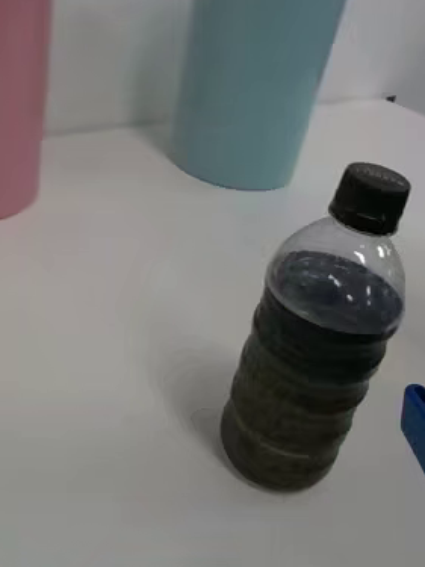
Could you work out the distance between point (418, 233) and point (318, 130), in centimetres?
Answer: It comes to 28.2 cm.
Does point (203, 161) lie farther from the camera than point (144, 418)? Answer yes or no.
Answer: Yes.
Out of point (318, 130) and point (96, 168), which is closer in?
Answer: Closer: point (96, 168)
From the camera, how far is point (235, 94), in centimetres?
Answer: Estimated at 59.1 cm.
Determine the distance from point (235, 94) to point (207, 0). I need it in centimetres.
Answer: 9.4 cm
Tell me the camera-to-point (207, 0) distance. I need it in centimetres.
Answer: I'd estimate 56.5 cm.
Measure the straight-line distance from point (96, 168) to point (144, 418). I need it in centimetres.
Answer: About 34.1 cm apart.
